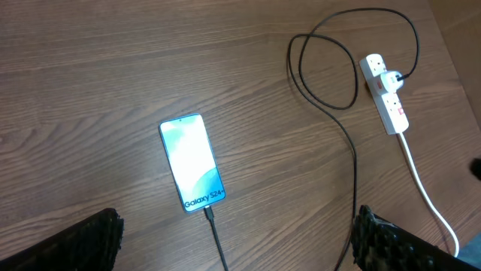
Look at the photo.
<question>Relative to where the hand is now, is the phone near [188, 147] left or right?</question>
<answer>Left.</answer>
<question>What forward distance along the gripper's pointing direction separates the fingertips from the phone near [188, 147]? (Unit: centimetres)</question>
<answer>29.8 centimetres.</answer>
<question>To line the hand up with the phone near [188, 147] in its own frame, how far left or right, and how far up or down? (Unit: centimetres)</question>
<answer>9.1 centimetres to the left, 13.0 centimetres down.</answer>
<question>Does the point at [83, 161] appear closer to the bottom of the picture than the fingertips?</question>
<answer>No.</answer>
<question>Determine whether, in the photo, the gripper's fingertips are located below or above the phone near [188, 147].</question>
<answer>Below.</answer>
